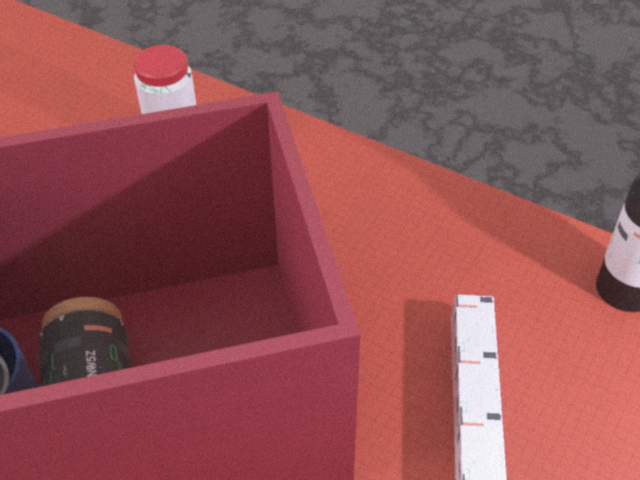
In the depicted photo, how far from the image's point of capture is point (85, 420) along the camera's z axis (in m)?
0.580

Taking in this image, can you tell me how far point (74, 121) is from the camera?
3.473 ft

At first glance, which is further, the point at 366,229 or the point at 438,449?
the point at 366,229

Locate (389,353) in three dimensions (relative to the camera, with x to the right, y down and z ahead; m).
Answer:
(0.066, 0.108, 0.837)

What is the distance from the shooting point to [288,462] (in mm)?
695

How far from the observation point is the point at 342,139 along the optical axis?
3.391 feet

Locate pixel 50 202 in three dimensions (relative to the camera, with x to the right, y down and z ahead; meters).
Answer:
(-0.235, -0.033, 0.765)

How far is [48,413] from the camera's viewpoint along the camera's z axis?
0.564 metres

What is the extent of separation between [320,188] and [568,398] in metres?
0.352

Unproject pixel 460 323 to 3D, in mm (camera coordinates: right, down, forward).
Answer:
(129, 77, 808)

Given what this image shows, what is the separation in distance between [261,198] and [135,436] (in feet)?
0.944

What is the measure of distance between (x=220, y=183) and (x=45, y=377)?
0.744ft

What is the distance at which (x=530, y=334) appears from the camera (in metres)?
0.850

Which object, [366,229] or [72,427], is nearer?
[72,427]

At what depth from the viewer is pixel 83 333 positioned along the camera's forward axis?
2.486 ft

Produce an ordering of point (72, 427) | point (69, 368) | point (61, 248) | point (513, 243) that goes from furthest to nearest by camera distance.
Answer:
point (513, 243), point (61, 248), point (69, 368), point (72, 427)

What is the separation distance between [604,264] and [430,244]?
0.176 metres

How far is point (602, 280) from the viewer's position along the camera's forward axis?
2.846 feet

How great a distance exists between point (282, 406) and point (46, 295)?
0.334 metres

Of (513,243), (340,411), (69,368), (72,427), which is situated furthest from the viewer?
(513,243)

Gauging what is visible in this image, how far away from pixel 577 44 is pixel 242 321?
2135 mm

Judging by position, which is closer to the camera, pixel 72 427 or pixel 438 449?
pixel 72 427

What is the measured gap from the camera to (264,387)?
604mm
